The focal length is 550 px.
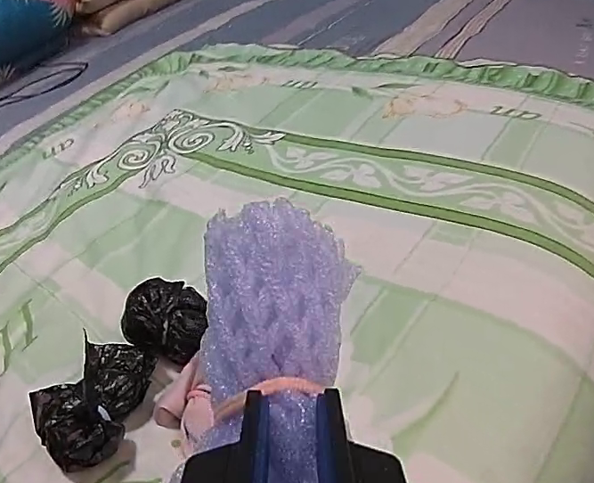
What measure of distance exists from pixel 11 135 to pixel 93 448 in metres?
0.989

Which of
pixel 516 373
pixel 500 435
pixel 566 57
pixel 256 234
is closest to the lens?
pixel 256 234

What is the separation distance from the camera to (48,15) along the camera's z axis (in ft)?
4.940

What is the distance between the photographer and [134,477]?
338mm

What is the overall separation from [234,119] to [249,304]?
2.271ft

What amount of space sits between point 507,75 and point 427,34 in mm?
380

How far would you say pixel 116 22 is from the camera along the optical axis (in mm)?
1739

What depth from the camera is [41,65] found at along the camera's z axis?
1591 mm

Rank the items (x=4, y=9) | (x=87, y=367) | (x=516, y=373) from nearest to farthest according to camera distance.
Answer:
1. (x=516, y=373)
2. (x=87, y=367)
3. (x=4, y=9)

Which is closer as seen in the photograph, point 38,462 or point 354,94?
point 38,462

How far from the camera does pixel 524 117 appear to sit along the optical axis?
2.036 feet

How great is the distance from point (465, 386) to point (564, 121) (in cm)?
41.0

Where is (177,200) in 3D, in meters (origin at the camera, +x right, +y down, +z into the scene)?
(-0.141, -0.049, 0.636)

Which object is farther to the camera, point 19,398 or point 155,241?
point 155,241

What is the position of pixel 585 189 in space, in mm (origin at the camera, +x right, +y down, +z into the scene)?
(289, -55, 493)

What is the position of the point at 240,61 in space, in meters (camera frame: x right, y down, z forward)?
(-0.109, -0.350, 1.018)

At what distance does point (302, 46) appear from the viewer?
1.166 m

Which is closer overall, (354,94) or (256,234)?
(256,234)

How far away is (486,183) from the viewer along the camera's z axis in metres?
0.521

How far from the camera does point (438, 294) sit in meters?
0.416

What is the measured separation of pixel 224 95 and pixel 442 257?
0.550 m

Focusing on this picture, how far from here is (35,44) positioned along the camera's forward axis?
5.003 ft

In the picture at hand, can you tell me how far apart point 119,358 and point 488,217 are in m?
0.339
